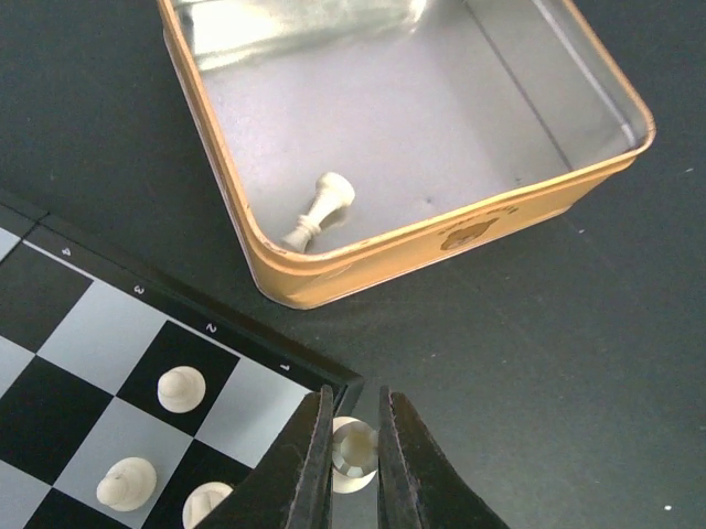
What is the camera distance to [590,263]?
0.225 metres

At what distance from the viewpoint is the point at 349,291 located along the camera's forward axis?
0.192 m

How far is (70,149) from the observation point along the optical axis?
0.195m

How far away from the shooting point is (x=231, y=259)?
0.191 m

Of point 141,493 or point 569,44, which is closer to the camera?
point 141,493

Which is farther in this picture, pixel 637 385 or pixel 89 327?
pixel 637 385

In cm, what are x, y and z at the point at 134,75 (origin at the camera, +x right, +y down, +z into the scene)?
(-11.1, -9.6, 21.5)

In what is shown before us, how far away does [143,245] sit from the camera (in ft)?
0.610

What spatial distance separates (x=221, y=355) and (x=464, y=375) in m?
0.105

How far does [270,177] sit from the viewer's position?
206mm

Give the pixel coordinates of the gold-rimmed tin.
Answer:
[440, 237]

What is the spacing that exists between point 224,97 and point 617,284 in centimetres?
22.4

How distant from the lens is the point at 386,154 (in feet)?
0.733

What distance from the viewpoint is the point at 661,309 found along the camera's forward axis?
224 millimetres

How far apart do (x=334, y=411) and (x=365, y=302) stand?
53 mm

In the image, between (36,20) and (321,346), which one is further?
(36,20)

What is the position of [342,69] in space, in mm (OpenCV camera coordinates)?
(-7, -108, 238)

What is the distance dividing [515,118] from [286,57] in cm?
13.3
